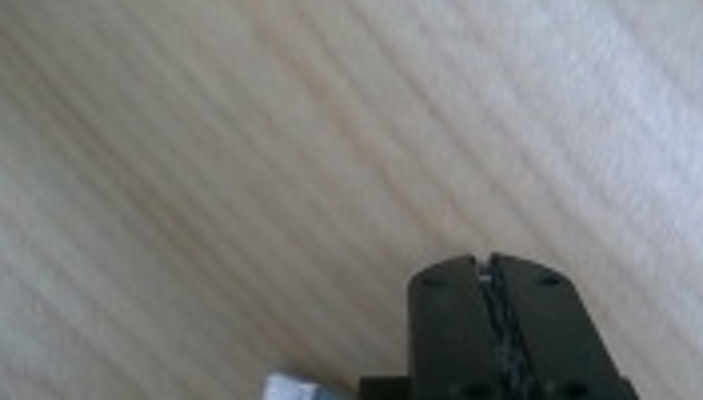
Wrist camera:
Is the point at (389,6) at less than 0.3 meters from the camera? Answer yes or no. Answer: Yes.
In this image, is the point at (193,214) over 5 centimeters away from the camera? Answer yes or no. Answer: Yes.
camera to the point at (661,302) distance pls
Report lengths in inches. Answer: Around 4.3 inches.
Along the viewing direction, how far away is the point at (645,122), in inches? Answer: Around 4.4 inches.
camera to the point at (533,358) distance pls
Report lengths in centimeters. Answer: Around 7.8 centimeters.
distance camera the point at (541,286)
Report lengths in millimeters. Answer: Around 100 millimeters.
